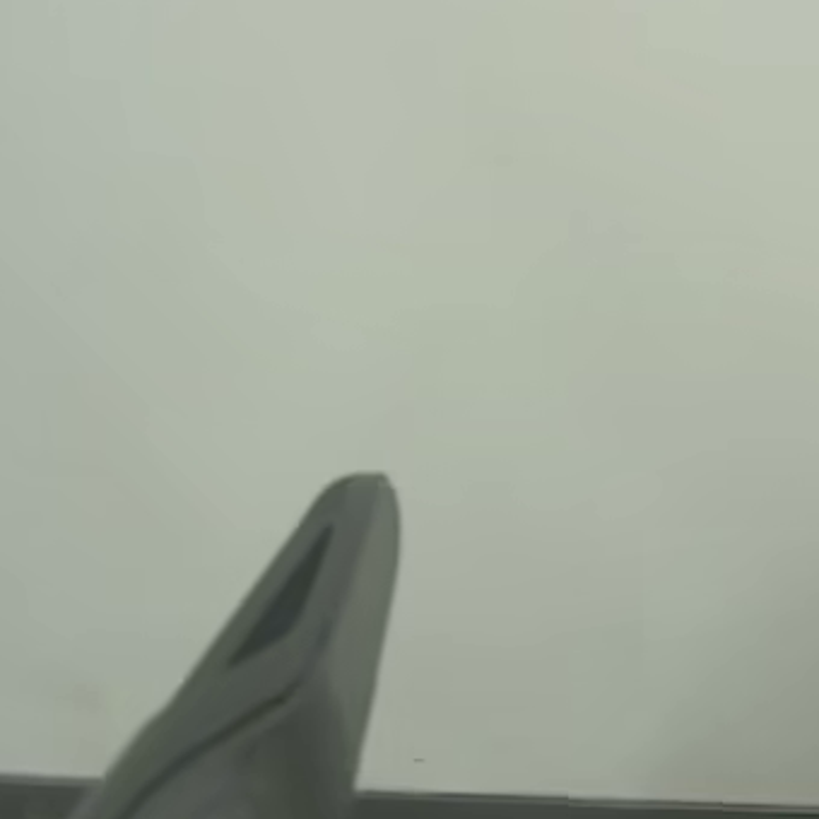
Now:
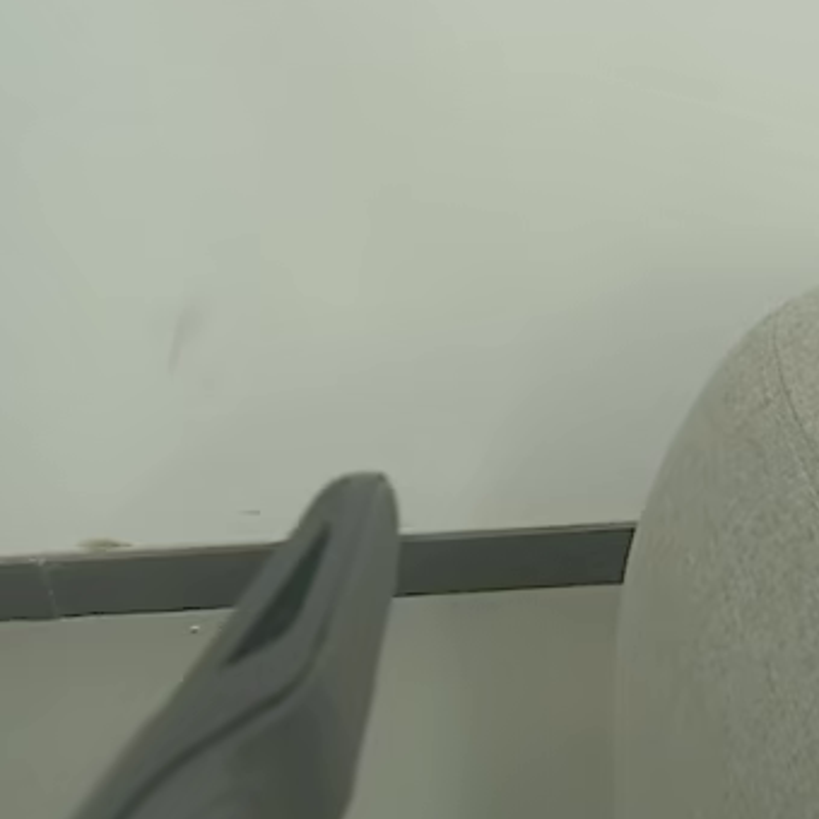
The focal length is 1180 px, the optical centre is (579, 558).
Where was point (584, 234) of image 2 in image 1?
[794, 518]
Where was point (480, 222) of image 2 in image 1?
[688, 499]
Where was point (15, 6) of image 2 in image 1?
[258, 271]
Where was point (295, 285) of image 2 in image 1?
[493, 546]
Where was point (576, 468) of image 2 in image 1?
[760, 745]
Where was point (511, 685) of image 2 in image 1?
out of view
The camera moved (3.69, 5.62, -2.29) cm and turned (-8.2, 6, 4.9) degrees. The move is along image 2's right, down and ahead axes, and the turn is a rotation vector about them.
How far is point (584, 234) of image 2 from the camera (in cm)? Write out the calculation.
Match in image 1: (794, 518)
Lens distortion: small
Corrected for the turn = (794, 518) rotated by (8.2, -6, -4.9) degrees = (659, 336)
Parallax in y = 336 - 234 = 102 px
Pixels from centre = 336 - 558 = -222 px
Depth = (focal length * move down - pixels from centre * move ahead) / parallax = (1180 * 5.62 - (-222) * (-2.29)) / 102 = (6631.6 - 508.38) / 102 = 6123.22 / 102 = 60.0 cm
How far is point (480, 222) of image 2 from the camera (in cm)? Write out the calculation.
Match in image 1: (688, 499)
Lens distortion: small
Corrected for the turn = (688, 499) rotated by (8.2, -6, -4.9) degrees = (552, 324)
Parallax in y = 324 - 222 = 102 px
Pixels from centre = 324 - 558 = -234 px
Depth = (focal length * move down - pixels from centre * move ahead) / parallax = (1180 * 5.62 - (-234) * (-2.29)) / 102 = (6631.6 - 535.86) / 102 = 6095.74 / 102 = 59.8 cm
